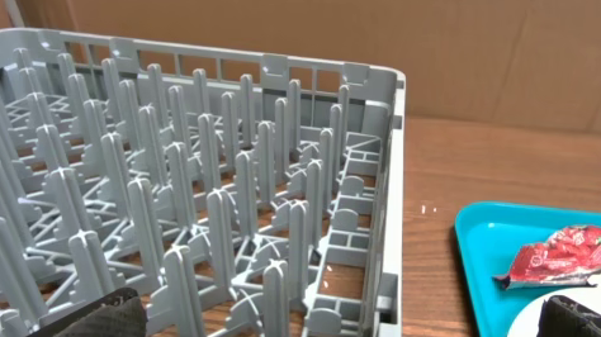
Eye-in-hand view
Must the end effector translate rightward to align with the red wrapper?
Options: Yes | No

Yes

How far to go forward till I'm level with the red wrapper?
Options: 670mm | 371mm | 1211mm | 205mm

205mm

